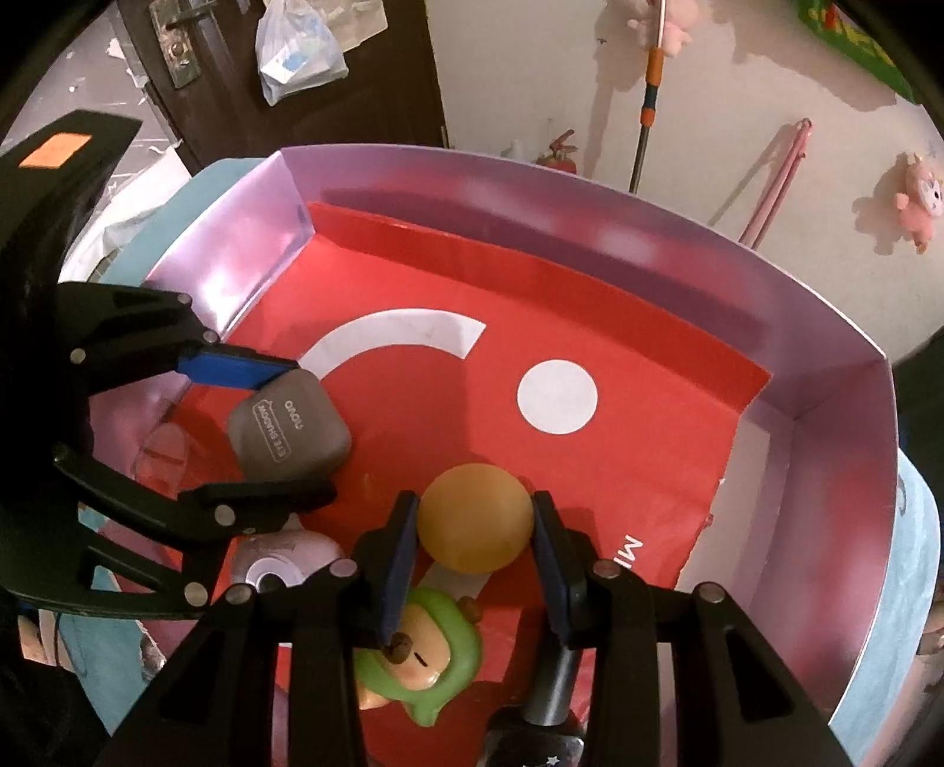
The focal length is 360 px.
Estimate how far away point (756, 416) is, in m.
0.127
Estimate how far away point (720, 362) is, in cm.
11.4
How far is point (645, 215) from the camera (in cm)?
9.7
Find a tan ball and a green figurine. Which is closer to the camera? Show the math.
Tan ball: pixel (475, 520), depth ≈ 10.7 cm
Green figurine: pixel (424, 667), depth ≈ 7.9 cm
Depths: 7.9 < 10.7
Closer to the camera: green figurine
